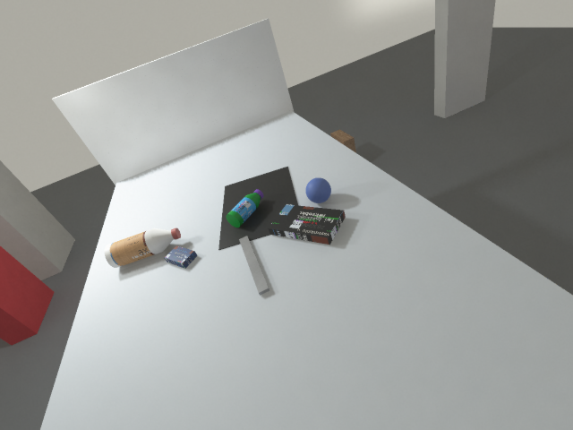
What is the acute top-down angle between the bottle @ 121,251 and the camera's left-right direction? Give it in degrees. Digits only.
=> 11
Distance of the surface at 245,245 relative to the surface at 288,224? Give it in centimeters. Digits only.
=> 12
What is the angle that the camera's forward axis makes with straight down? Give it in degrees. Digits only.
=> 54
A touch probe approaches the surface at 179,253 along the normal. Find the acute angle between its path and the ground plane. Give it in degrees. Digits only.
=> 90
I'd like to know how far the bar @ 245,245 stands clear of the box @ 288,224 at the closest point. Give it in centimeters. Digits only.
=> 5
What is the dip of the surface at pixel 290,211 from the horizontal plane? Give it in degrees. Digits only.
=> 0
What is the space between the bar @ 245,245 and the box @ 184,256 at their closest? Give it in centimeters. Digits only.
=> 12
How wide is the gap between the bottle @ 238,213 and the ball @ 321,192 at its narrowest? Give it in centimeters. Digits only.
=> 14
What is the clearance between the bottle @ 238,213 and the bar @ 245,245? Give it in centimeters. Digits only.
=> 5
